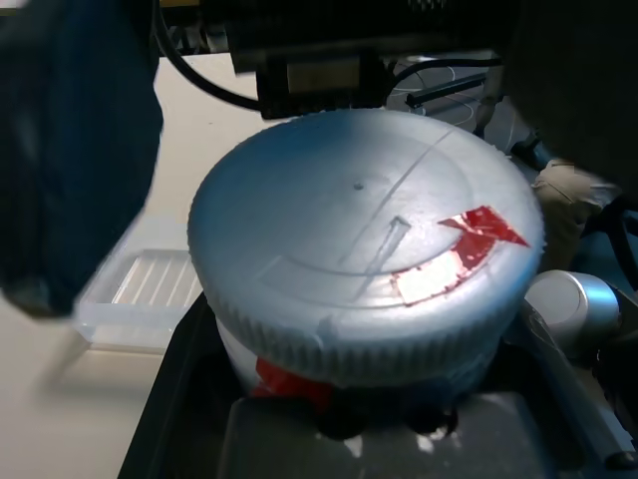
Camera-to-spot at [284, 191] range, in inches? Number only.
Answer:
2.8
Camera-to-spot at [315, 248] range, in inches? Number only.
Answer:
2.5
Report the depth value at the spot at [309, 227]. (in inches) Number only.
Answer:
2.6
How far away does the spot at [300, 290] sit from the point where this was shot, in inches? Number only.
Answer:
2.3
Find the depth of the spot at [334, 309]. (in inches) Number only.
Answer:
2.2
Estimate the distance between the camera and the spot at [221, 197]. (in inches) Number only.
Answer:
2.8
